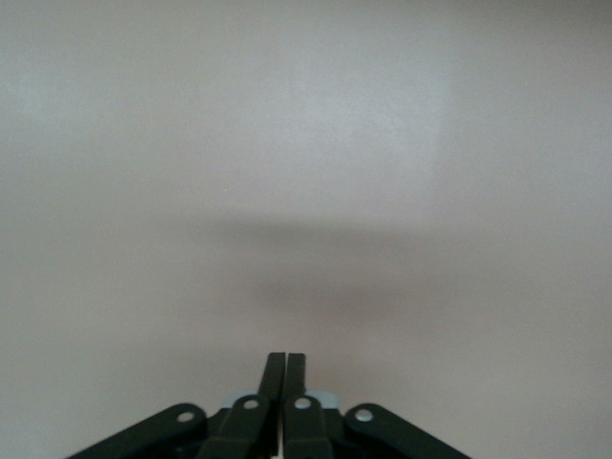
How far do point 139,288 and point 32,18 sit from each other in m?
0.35

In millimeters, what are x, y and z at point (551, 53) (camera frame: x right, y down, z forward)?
(270, -201, 409)

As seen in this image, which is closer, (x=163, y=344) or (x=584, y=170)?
(x=584, y=170)

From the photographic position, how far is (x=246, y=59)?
432mm

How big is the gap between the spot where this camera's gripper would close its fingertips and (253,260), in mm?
324

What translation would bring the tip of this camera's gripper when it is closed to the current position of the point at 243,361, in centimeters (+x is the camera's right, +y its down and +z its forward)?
(-8.0, 11.5, 34.6)

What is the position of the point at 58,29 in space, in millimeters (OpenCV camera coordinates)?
(-299, -244, 439)

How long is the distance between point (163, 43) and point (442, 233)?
0.41 m

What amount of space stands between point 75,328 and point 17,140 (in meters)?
0.26

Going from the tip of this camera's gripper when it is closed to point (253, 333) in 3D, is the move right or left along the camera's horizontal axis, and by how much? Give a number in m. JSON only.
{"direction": "left", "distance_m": 0.064}

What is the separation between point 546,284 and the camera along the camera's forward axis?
462 mm

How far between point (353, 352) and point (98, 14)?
0.52m

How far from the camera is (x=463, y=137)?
43.3 cm

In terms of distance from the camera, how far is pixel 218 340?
0.51 m

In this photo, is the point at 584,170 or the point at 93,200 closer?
the point at 584,170

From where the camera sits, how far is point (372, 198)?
455mm

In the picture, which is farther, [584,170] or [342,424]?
[584,170]

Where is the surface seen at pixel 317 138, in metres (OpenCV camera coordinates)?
(0.011, -0.115, 0.445)

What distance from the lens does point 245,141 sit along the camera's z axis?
17.75 inches

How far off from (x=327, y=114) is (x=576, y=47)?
11.12 inches

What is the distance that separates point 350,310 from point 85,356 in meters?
0.38

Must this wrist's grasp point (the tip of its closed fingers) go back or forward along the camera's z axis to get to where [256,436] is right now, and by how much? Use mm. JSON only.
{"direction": "back", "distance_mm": 63}

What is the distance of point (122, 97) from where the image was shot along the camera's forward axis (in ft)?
1.48

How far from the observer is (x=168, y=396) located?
0.53 m

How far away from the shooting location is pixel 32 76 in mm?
453

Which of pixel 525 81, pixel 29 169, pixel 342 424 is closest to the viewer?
pixel 342 424

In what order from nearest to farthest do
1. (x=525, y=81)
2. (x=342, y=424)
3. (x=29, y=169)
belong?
(x=342, y=424) < (x=525, y=81) < (x=29, y=169)
